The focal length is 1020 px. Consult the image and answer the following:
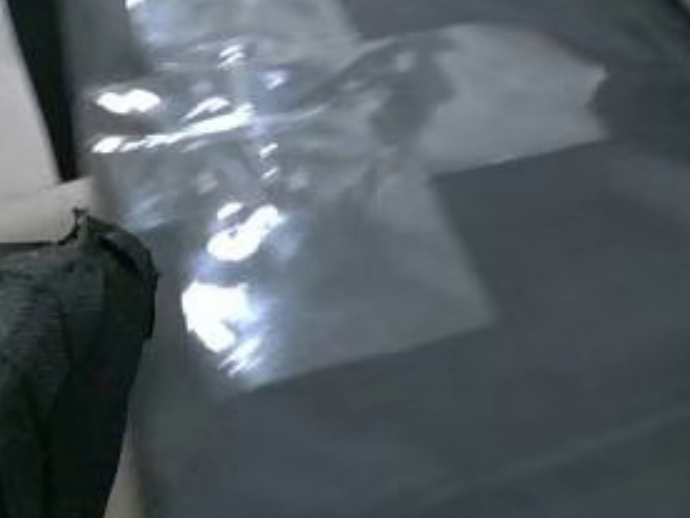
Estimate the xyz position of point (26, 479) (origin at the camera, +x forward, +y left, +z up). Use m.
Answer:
(0.077, 0.023, -0.016)

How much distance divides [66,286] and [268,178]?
0.155 meters

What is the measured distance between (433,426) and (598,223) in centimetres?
6.6

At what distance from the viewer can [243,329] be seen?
210 mm

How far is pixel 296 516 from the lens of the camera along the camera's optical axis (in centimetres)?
18.0

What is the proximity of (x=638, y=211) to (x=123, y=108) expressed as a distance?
131mm

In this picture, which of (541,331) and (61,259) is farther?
(541,331)

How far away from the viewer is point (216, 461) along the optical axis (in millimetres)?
189

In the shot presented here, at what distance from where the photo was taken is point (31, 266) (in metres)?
0.088

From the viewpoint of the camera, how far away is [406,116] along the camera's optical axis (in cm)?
25.5

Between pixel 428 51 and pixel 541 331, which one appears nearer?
pixel 541 331

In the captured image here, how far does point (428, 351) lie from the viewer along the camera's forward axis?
0.660 feet

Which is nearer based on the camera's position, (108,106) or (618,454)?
(618,454)

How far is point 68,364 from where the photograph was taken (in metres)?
0.084

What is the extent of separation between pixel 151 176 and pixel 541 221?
3.60 inches

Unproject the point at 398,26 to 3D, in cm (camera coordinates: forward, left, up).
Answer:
(28.3, -1.5, 6.5)

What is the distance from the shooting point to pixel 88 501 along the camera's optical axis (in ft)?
0.295

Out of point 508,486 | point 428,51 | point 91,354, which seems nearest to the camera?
point 91,354

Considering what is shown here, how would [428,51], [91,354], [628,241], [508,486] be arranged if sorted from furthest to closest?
[428,51], [628,241], [508,486], [91,354]

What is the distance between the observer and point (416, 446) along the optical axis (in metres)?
0.186

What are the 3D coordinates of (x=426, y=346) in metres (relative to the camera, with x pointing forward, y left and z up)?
(0.202, -0.016, -0.017)

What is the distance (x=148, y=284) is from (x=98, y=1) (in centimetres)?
21.8
